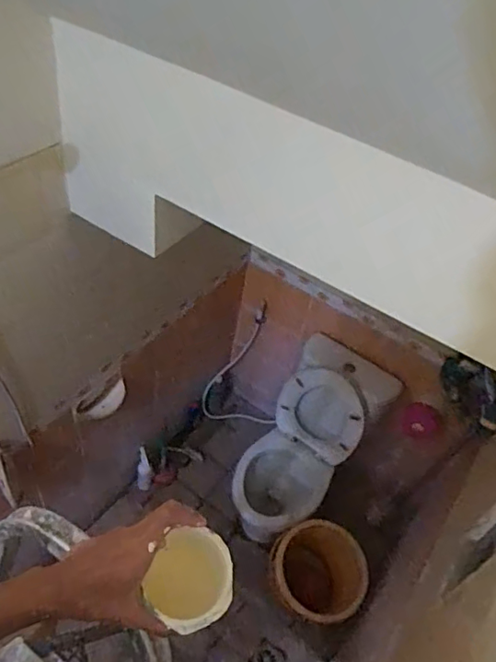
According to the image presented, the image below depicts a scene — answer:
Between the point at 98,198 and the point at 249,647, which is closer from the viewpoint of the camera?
the point at 98,198

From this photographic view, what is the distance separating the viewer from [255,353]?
2.358m

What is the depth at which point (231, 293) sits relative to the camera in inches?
87.91

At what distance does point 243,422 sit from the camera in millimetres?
2545

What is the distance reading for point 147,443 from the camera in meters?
2.310

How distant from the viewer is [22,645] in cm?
85.8

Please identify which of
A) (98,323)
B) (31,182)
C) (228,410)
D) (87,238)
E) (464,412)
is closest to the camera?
(31,182)

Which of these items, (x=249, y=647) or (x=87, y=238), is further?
(x=249, y=647)

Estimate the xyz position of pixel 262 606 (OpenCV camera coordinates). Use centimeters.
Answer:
(5.4, 102.1, 200.5)

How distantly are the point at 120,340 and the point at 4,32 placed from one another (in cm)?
89.0

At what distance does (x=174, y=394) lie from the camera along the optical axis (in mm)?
2327

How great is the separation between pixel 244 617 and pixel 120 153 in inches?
67.83

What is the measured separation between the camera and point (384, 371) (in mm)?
1959

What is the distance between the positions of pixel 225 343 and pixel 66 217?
120.9 cm

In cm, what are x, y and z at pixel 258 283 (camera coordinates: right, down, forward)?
(3.9, -18.9, 216.6)

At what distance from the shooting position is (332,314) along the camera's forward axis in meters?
2.069

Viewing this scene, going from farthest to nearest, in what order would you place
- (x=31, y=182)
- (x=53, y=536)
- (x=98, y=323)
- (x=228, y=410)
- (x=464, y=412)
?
(x=228, y=410) > (x=464, y=412) > (x=98, y=323) > (x=31, y=182) > (x=53, y=536)

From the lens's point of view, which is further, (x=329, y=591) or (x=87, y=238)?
(x=329, y=591)

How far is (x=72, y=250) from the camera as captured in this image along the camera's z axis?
4.305ft

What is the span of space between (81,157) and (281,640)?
1745 mm

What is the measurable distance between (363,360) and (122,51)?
140.4 centimetres

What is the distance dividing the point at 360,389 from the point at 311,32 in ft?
4.610

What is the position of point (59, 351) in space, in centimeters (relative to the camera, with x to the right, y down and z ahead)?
(-53.7, 5.8, 151.7)
